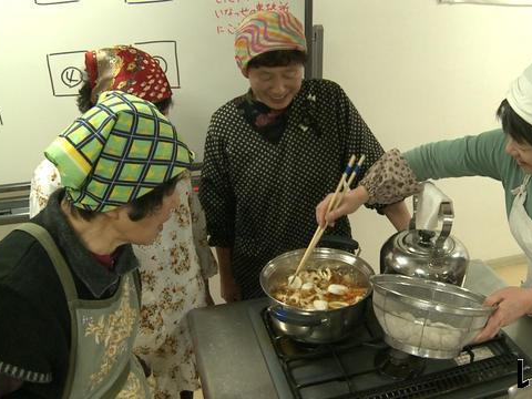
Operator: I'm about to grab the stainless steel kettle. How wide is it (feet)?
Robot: about 0.7 feet
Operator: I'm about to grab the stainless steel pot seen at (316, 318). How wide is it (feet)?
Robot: about 0.7 feet
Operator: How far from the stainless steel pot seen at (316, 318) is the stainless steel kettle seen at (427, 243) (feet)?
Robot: about 1.1 feet
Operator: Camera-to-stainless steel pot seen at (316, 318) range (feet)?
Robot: about 5.0 feet
